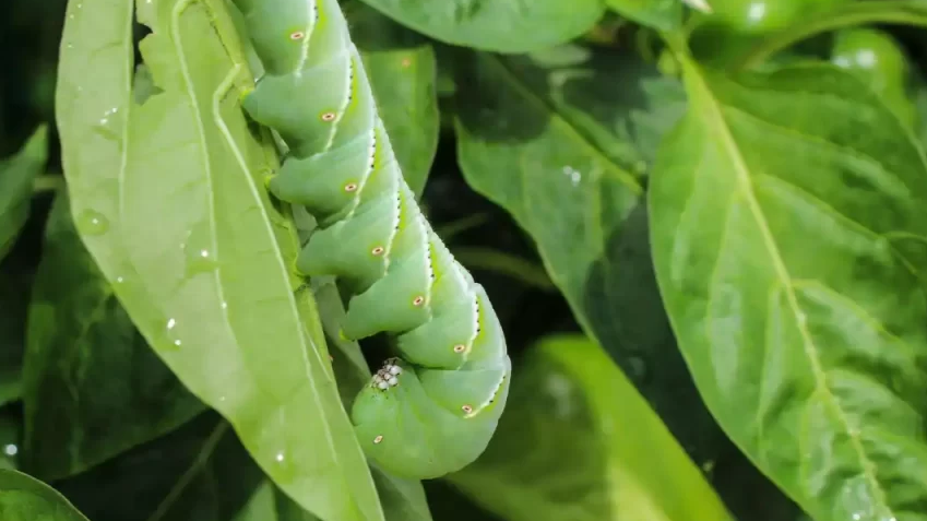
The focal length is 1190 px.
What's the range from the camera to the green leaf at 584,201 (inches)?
Depth: 6.7 inches.
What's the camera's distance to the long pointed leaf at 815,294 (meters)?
About 0.155 meters.
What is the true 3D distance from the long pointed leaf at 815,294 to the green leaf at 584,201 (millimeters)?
Approximately 34 millimeters.
